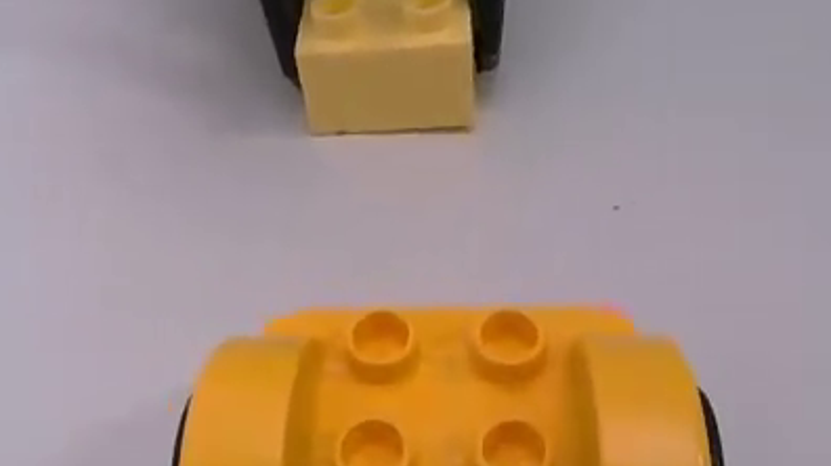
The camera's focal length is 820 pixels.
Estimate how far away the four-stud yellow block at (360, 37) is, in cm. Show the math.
Actual span ≈ 3.2 cm
Endpoints: (297, 42), (471, 31)
Span in pixels = √((471 - 297)² + (42 - 31)²) = 174 px
Depth = focal length · actual span / span in pixels = 820 · 3.2 / 174 = 15.1 cm
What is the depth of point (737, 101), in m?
0.167
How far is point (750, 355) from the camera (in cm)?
13.0
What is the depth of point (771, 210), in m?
0.149
